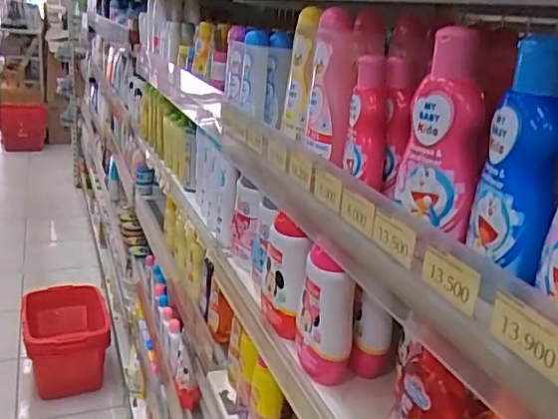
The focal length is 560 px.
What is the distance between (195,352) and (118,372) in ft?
3.453

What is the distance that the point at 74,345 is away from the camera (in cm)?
201.3

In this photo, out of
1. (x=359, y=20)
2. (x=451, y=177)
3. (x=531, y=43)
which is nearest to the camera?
(x=531, y=43)

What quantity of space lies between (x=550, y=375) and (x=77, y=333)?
197.6 centimetres

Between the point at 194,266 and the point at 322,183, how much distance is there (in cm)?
63.3

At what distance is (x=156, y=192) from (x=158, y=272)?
0.344 meters

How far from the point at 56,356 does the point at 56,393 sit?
0.457 feet

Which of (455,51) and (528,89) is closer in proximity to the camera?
(528,89)

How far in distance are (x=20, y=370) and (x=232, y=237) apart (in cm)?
155.5

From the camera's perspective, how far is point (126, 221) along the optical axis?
75.03 inches

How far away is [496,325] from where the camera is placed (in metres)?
0.307

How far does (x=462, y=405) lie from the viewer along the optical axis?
0.438 m

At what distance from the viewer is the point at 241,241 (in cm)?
83.3

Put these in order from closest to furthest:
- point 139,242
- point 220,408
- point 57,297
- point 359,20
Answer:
point 359,20
point 220,408
point 139,242
point 57,297

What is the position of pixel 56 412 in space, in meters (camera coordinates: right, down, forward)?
(-0.811, 0.738, 2.028)

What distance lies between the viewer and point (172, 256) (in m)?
1.276

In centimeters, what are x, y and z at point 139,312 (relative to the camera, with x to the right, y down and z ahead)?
(-45.4, 33.4, 180.6)

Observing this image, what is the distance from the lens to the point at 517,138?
325 mm

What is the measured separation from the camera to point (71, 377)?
201.2cm

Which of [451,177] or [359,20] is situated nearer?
[451,177]

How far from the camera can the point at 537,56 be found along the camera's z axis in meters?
0.309

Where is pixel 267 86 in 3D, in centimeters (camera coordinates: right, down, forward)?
(-1.6, -16.9, 76.7)

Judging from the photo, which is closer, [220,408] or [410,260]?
[410,260]
